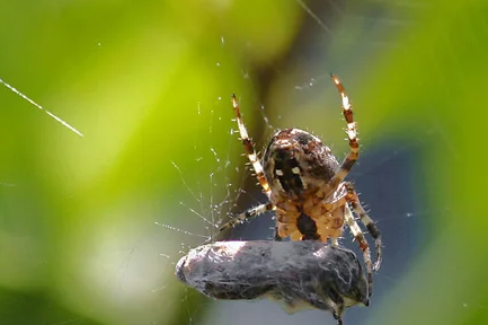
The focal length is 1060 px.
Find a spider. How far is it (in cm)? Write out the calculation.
Pixel: (310, 187)
Opposite edges: (233, 95), (371, 293)
Size in pixels = √((371 − 233)² + (293 − 95)²) = 241 px
True size ≈ 2.4 cm
Depth = focal length × true size / size in pixels = 1060 × 2.4 / 241 = 10.6 cm
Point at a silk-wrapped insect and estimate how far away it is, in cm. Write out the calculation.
Pixel: (278, 274)
Opposite edges: (177, 263), (366, 283)
Size in pixels = √((366 − 177)² + (283 − 263)²) = 190 px
True size ≈ 1.4 cm
Depth = focal length × true size / size in pixels = 1060 × 1.4 / 190 = 7.8 cm
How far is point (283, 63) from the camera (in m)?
0.09
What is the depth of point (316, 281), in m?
0.08
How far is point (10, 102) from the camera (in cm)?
8.2
